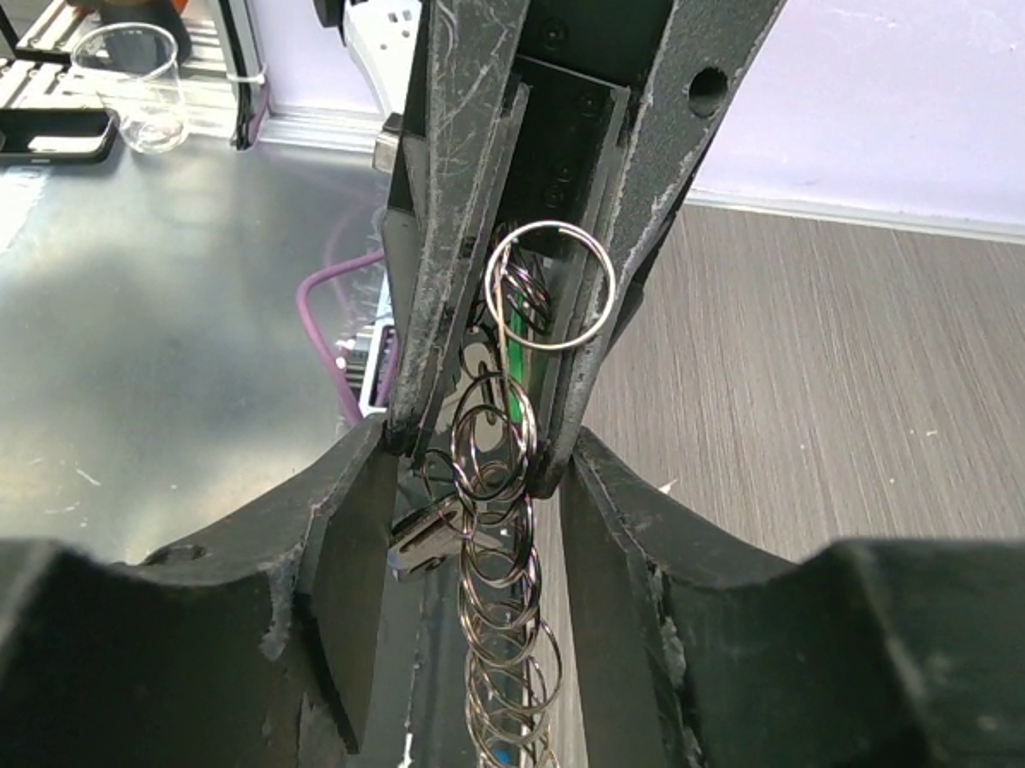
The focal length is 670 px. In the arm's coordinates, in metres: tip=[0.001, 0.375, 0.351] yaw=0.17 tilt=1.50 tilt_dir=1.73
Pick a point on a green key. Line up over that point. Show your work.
Green key: pixel (516, 357)
Spot straight below the gripper: (476, 436)
Offset right in the picture ≈ 0.006 m
Offset up in the picture ≈ 0.000 m
Picture right, in the arm's axes = (cos(yaw), sin(yaw)) = (cos(0.17), sin(0.17)) = (0.986, 0.169)
Picture up, in the arm's axes = (-sin(yaw), cos(yaw)) = (-0.169, 0.986)
Move = offset right · picture right + offset up · picture up = 0.006 · (0.986, 0.169) + 0.000 · (-0.169, 0.986) = (0.006, 0.001) m
Goal = tip + move = (0.001, 0.375) + (0.006, 0.001) = (0.007, 0.376) m
Length of the move = √(0.006² + 0.001²) = 0.006 m
Lined up to begin with (within 0.02 m)? 0.006 < 0.02, so yes
